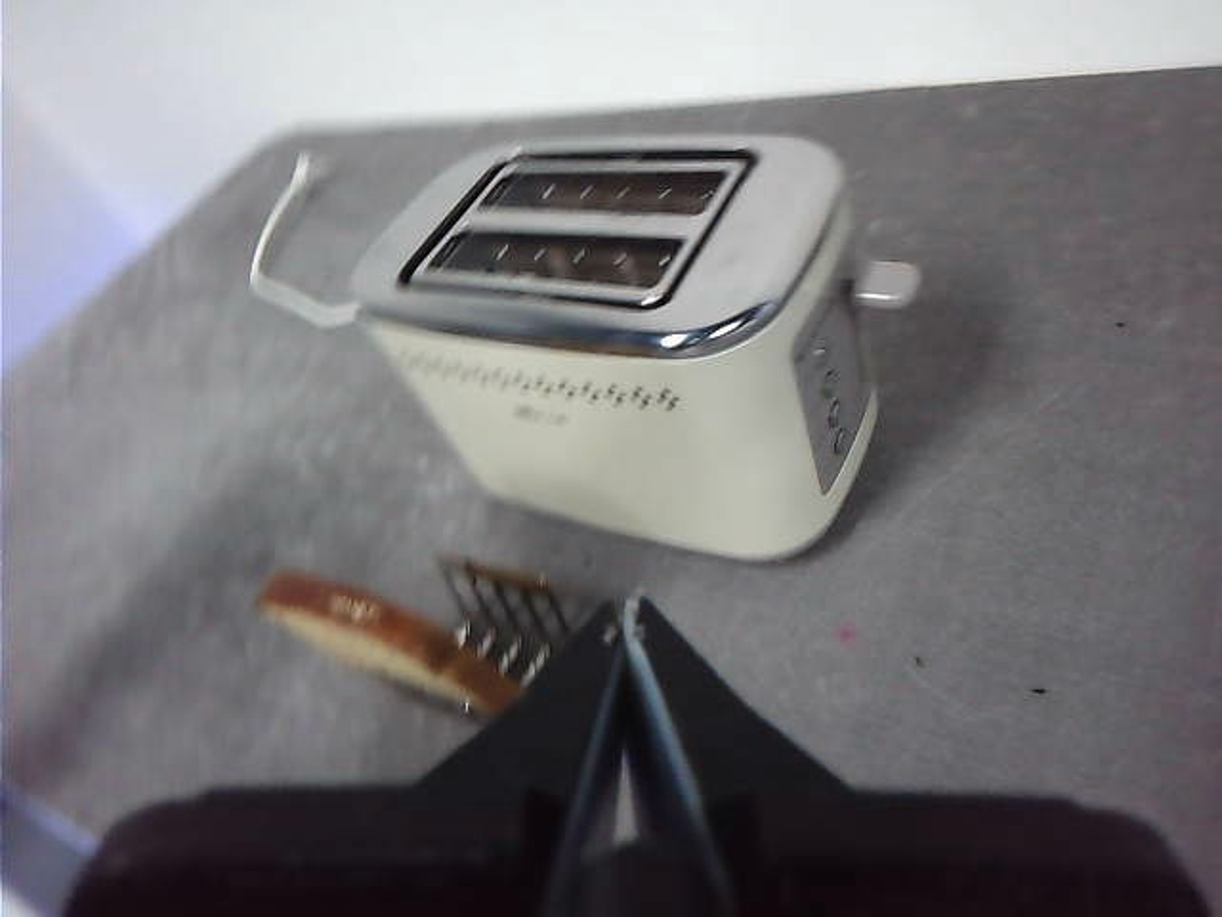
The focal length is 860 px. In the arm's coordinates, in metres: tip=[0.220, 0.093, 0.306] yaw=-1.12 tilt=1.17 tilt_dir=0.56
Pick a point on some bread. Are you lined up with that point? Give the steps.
Bread: at (363, 629)
Going straight down, the gripper lands: below the image
Error right in the image ~ -0.147 m
Error up in the image ~ 0.129 m
Image right, in the arm's axes = (cos(yaw), sin(yaw)) = (cos(-1.12), sin(-1.12)) = (0.436, -0.900)
Image up, in the arm's axes = (-sin(yaw), cos(yaw)) = (0.900, 0.436)
Move = error right * image right + error up * image up = -0.147 * (0.436, -0.900) + 0.129 * (0.900, 0.436) = (0.052, 0.189) m
Target = tip + move = (0.220, 0.093) + (0.052, 0.189) = (0.272, 0.282) m
Distance to move = sqrt(0.052**2 + 0.189**2) = 0.196 m
Lined up (within 0.02 m)? 0.196 >= 0.02, so no
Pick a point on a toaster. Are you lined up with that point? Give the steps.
Toaster: at (617, 316)
Going straight down, the gripper lands: below the image
Error right in the image ~ -0.030 m
Error up in the image ~ 0.236 m
Image right, in the arm's axes = (cos(yaw), sin(yaw)) = (cos(-1.12), sin(-1.12)) = (0.436, -0.900)
Image up, in the arm's axes = (-sin(yaw), cos(yaw)) = (0.900, 0.436)
Move = error right * image right + error up * image up = -0.030 * (0.436, -0.900) + 0.236 * (0.900, 0.436) = (0.199, 0.130) m
Target = tip + move = (0.220, 0.093) + (0.199, 0.130) = (0.419, 0.223) m
Distance to move = sqrt(0.199**2 + 0.130**2) = 0.238 m
Lined up (within 0.02 m)? 0.238 >= 0.02, so no
